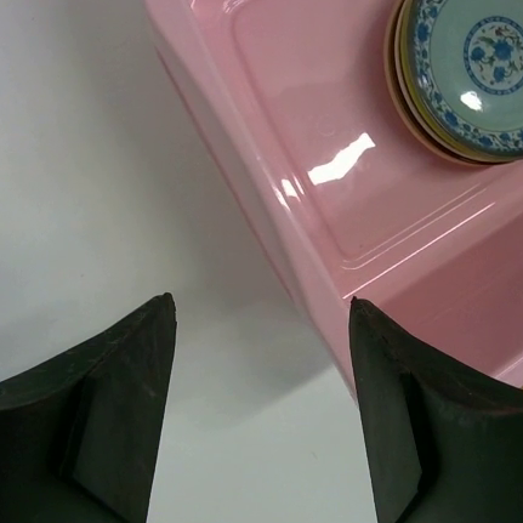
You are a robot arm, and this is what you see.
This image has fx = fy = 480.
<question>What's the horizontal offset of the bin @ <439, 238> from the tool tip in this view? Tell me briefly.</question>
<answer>125mm right, more or less.</answer>
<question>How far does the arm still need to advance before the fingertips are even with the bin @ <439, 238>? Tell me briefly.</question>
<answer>156mm from the fingertips.</answer>
